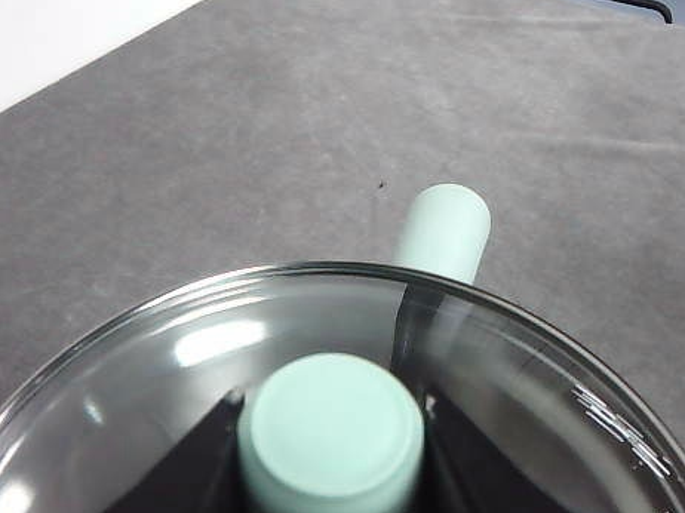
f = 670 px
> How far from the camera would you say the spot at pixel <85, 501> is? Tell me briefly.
Approximately 15.5 centimeters.
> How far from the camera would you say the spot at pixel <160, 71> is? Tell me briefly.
Approximately 55.8 centimeters.
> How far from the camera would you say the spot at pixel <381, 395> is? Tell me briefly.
Approximately 11.1 centimeters.
